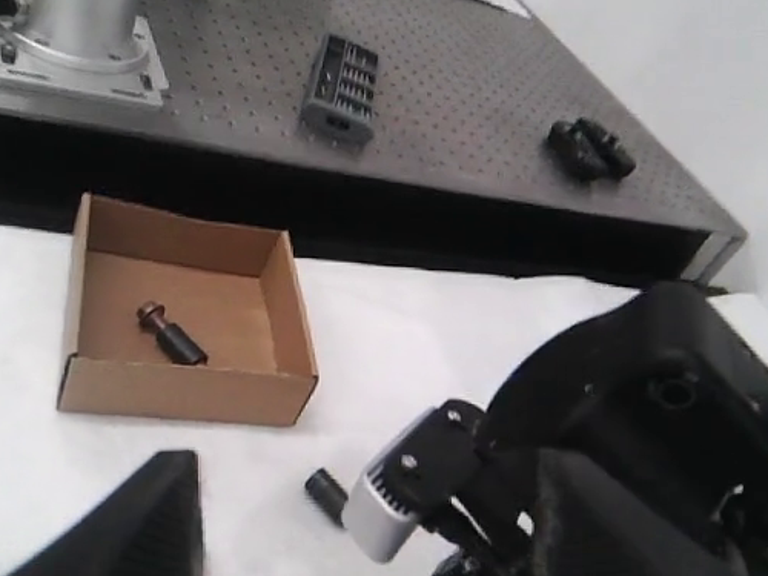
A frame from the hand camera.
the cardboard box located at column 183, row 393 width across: 0.15 meters
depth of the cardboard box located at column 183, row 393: 0.47 meters
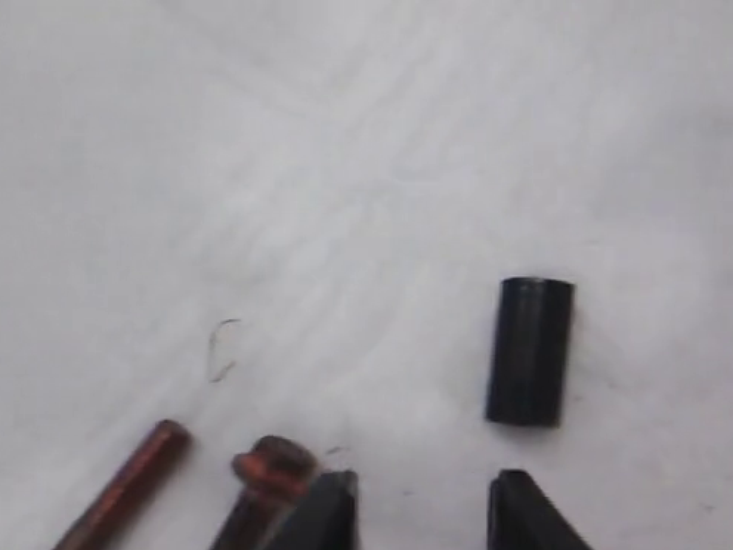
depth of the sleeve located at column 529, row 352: 0.17 meters
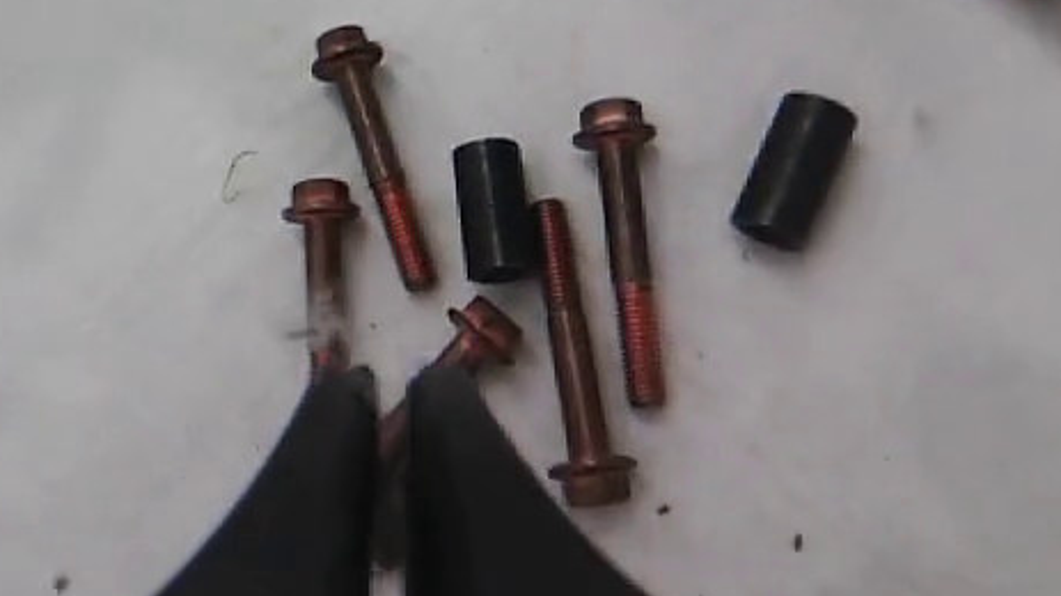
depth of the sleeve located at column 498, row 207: 0.28 meters
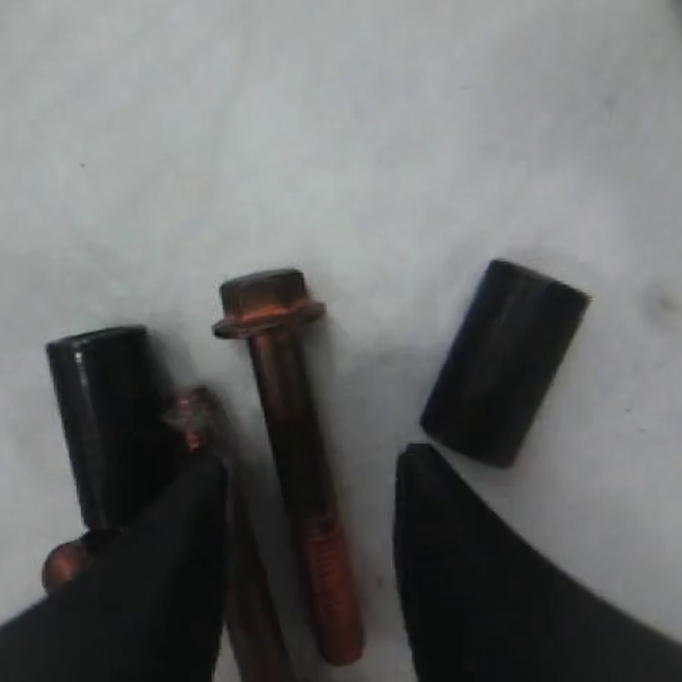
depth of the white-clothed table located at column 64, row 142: 0.13 meters
